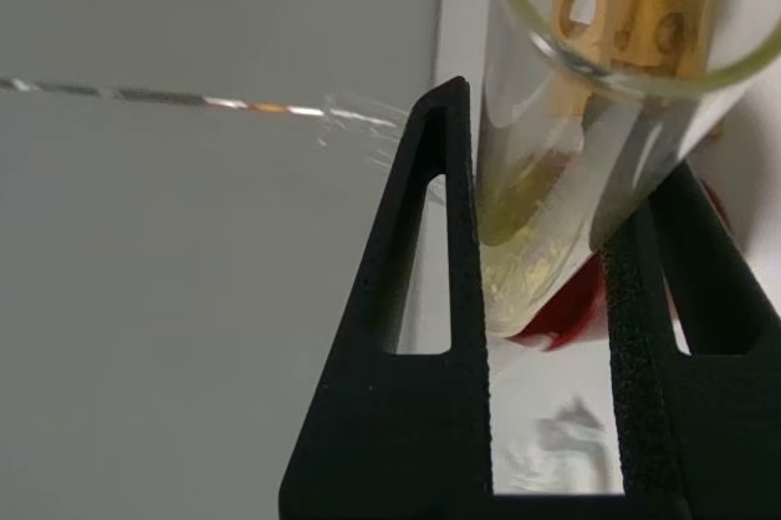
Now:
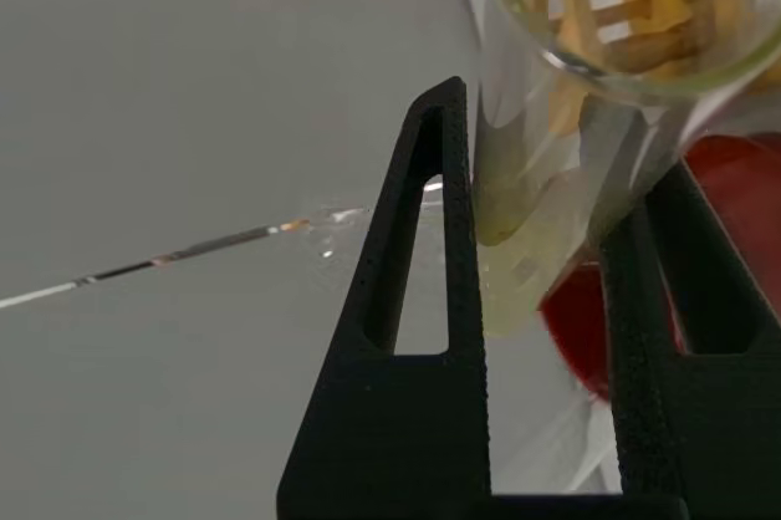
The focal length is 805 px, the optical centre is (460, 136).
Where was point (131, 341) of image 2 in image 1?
[54, 158]
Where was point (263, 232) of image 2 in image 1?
[205, 101]
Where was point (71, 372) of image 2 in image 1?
out of view
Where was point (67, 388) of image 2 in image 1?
out of view
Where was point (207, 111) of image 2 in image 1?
out of view
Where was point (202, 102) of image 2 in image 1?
out of view
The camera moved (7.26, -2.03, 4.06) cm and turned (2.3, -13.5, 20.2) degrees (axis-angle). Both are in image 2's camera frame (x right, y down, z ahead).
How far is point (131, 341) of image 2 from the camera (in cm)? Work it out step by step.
Match in image 1: (54, 158)
Lens distortion: small
Without the rotation = (54, 158) rotated by (-2.3, 13.5, -20.2) degrees = (300, 284)
Disparity in x = 300 − 131 = 169 px
Pixels from centre = 300 − 460 = -160 px
Depth = (focal length × move right − pixels from centre × move ahead) / disparity = (805 × 7.26 − (-160) × 4.06) / 169 = (5844.3 − (-649.6)) / 169 = 6493.9 / 169 = 38.4 cm
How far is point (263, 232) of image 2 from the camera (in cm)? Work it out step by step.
Match in image 1: (205, 101)
Lens distortion: small
Without the rotation = (205, 101) rotated by (-2.3, 13.5, -20.2) degrees = (408, 188)
Disparity in x = 408 − 263 = 145 px
Pixels from centre = 408 − 460 = -52 px
Depth = (focal length × move right − pixels from centre × move ahead) / disparity = (805 × 7.26 − (-52) × 4.06) / 145 = (5844.3 − (-211.12)) / 145 = 6055.42 / 145 = 41.8 cm
